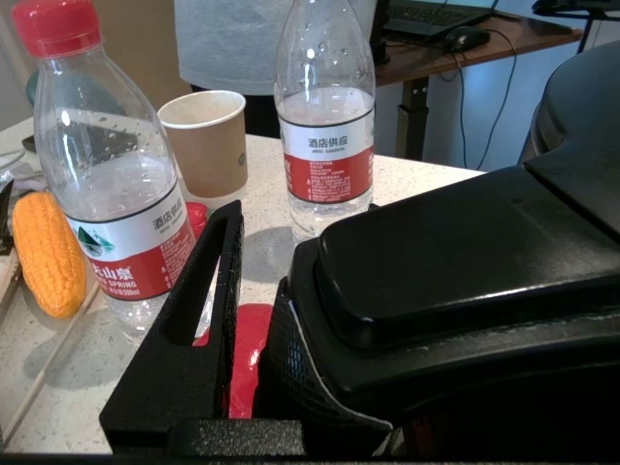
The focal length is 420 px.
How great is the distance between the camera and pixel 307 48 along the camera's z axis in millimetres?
242

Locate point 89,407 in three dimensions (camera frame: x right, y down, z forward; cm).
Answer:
(-13.5, 10.8, 24.3)

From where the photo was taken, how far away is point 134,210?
0.200 metres

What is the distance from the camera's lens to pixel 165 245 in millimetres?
221

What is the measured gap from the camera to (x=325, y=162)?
0.275 meters

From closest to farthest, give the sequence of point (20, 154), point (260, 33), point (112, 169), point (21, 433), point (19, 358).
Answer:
1. point (112, 169)
2. point (21, 433)
3. point (19, 358)
4. point (20, 154)
5. point (260, 33)

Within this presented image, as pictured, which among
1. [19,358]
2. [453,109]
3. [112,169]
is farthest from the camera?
[453,109]

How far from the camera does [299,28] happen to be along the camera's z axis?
24.0 centimetres

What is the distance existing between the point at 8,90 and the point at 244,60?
4.515 feet

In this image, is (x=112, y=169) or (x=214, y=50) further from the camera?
(x=214, y=50)

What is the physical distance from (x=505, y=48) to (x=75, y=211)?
0.973 meters

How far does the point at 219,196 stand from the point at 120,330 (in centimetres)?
15.8

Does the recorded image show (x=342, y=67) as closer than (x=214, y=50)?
Yes

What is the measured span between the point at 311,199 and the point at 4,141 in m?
0.544

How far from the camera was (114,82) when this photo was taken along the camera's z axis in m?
0.183

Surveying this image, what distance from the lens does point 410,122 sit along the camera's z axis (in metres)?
1.273

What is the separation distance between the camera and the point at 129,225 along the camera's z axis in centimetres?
20.2

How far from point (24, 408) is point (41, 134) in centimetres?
17.6

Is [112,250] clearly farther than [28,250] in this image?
No

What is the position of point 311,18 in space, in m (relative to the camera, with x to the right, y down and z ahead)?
(0.000, -0.120, 0.236)

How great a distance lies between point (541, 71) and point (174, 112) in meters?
1.525

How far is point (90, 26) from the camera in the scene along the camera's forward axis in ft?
0.552

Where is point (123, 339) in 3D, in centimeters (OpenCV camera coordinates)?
(-13.3, 7.6, 28.4)
